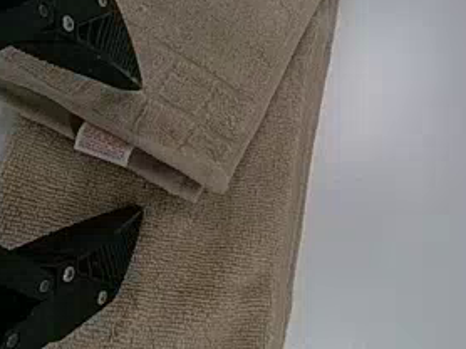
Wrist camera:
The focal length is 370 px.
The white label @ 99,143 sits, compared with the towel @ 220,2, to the left in the photo.
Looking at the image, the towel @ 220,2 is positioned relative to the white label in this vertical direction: up.
